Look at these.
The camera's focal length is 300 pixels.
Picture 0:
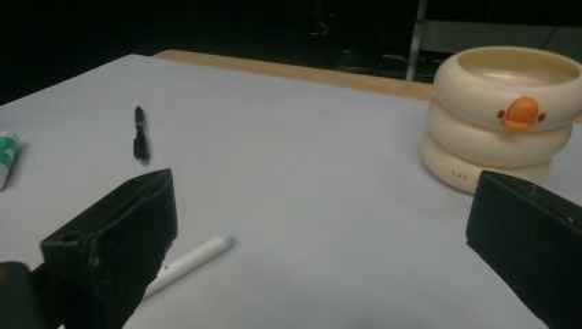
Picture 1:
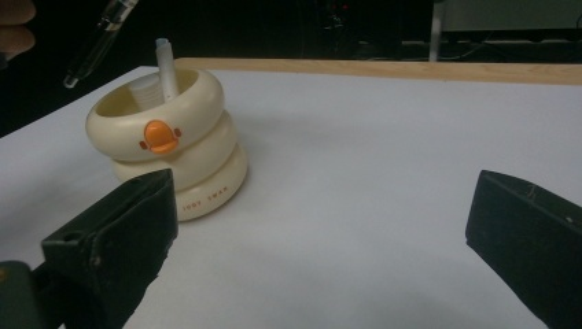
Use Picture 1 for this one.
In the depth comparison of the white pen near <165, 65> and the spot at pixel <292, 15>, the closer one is the white pen near <165, 65>.
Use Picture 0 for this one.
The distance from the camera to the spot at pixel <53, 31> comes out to 72.2 centimeters.
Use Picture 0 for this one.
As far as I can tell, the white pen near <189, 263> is 22.2 centimeters from the camera.
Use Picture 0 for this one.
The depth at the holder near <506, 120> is 20.2 centimeters.
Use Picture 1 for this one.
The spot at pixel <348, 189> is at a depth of 24.1 centimeters.
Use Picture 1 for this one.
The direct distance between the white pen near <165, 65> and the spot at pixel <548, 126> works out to 31.7 centimeters.
